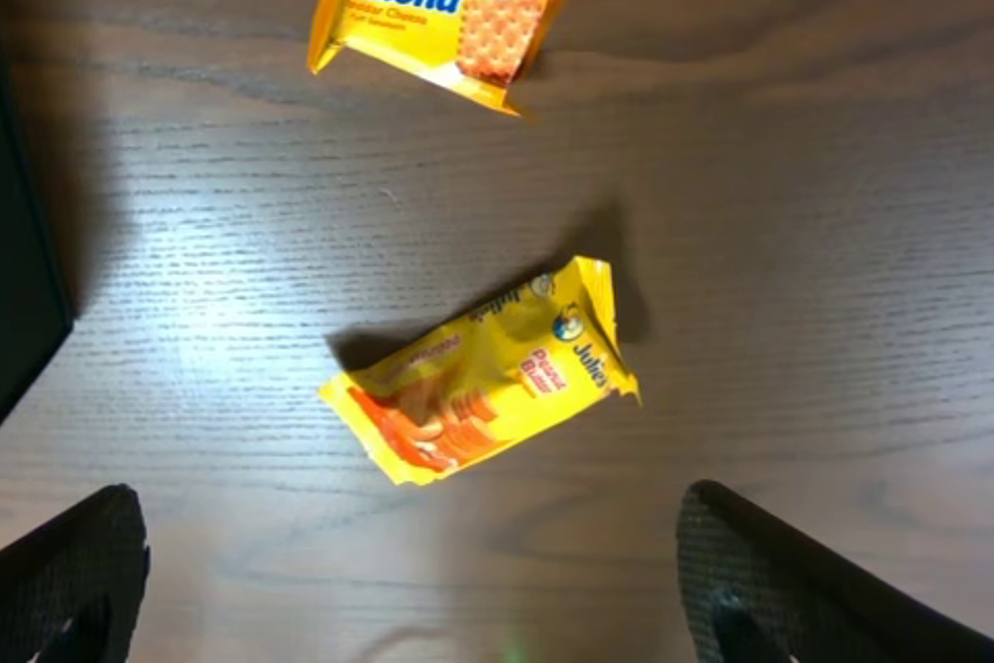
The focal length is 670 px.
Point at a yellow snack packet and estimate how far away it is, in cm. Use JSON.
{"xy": [515, 364], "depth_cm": 24.0}
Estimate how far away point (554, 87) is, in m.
0.22
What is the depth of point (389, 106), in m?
0.22
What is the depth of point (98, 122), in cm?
22.5
